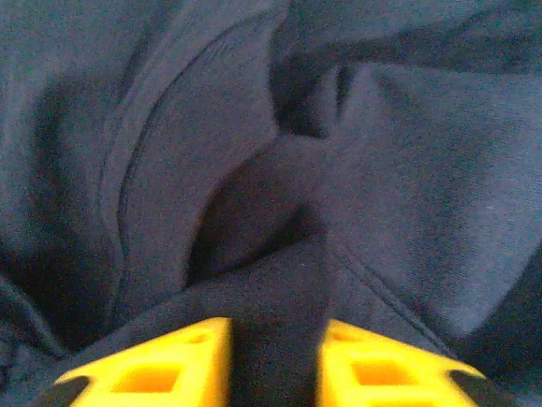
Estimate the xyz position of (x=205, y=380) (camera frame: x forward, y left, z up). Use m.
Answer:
(0.064, 0.011, -0.031)

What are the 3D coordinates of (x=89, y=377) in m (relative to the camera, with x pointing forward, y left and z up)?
(0.063, 0.032, -0.030)

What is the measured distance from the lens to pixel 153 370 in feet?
0.233

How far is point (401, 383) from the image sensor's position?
0.234ft

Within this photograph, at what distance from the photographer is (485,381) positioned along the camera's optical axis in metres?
0.062

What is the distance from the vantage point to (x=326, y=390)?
0.068 m

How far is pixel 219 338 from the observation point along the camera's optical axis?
0.079 meters

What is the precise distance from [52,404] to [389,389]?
5.3cm

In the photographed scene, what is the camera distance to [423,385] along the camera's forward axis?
62mm

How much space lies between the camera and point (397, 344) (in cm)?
7.5

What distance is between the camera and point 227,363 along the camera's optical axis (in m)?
0.079

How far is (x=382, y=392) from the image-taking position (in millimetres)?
59

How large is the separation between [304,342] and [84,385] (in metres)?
0.043

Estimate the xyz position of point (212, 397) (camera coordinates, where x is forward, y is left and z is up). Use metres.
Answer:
(0.066, 0.011, -0.035)
